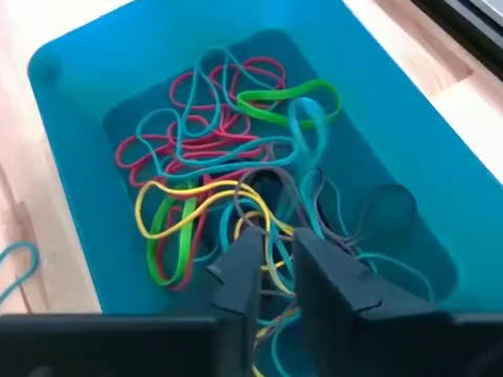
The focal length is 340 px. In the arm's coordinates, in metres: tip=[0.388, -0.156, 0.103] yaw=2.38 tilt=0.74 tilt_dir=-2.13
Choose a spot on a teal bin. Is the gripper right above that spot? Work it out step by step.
Teal bin: at (485, 256)
Spot straight below the gripper: (298, 280)
Error right in the picture ≈ 0.099 m
Error up in the picture ≈ 0.008 m
Picture right, in the arm's axes = (cos(yaw), sin(yaw)) = (cos(2.38), sin(2.38)) = (-0.724, 0.690)
Picture up, in the arm's axes = (-sin(yaw), cos(yaw)) = (-0.690, -0.724)
Move = error right × picture right + error up × picture up = 0.099 × (-0.724, 0.690) + 0.008 × (-0.690, -0.724) = (-0.077, 0.063) m
Goal = tip + move = (0.388, -0.156) + (-0.077, 0.063) = (0.311, -0.093) m
Length of the move = √((-0.077)² + 0.063²) = 0.099 m
Lined up (within 0.02 m)? 0.099 ≥ 0.02, so no
